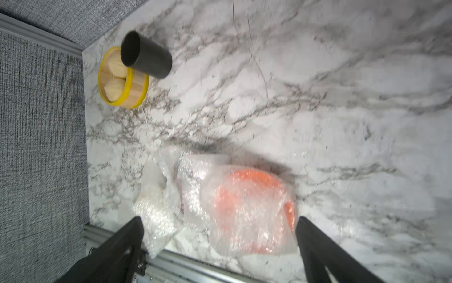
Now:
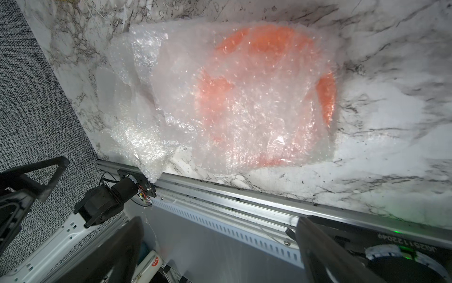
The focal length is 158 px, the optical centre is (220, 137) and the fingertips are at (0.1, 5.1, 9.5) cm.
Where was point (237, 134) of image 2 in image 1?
[240, 227]
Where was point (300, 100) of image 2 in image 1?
[276, 214]
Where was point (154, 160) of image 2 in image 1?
[164, 236]
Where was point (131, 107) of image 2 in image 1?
[162, 191]
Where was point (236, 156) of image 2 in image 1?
[237, 243]
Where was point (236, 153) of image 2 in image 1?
[237, 240]
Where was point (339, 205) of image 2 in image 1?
out of view
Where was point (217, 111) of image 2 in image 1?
[228, 210]
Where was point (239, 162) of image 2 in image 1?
[238, 247]
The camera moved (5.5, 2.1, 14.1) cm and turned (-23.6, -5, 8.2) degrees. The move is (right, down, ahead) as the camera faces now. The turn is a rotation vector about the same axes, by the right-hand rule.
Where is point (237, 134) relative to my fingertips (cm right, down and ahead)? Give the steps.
In image 1: (240, 227)
Lens distortion: small
Corrected for the turn = (240, 227) rotated by (23.6, 5, -8.2) degrees = (258, 151)
Shift in x = 258 - 237 = 21 px
Pixels from centre = 258 - 220 = 38 px
Depth = (focal length × move right - pixels from centre × move ahead) / shift = (158 × 5.5 - 38 × 14.1) / 21 = (869 - 535.8) / 21 = 333.2 / 21 = 15.9 cm
Right of the camera = (x - centre x) × depth / focal length = (237 - 220) × 15.9 / 158 = 1.7 cm
Down from the camera = (y - centre y) × depth / focal length = (134 - 137) × 15.9 / 158 = -0.3 cm
From the fingertips = (right, down, depth) - fingertips = (1.7, -0.3, 15.9) - (0.1, 5.1, 9.5) = (1.6, -5.4, 6.4) cm
Would closing now pinch that exact spot? no
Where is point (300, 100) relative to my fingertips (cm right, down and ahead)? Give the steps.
In image 1: (276, 214)
Lens distortion: small, but non-square pixels can throw off triangulation
Depth ≈ 14.8 cm
Right of the camera ≈ 7.5 cm
Down from the camera ≈ -3.2 cm
From the fingertips = (right, down, depth) - fingertips = (7.5, -3.2, 14.8) - (0.1, 5.1, 9.5) = (7.4, -8.3, 5.3) cm
Would closing now pinch that exact spot? no
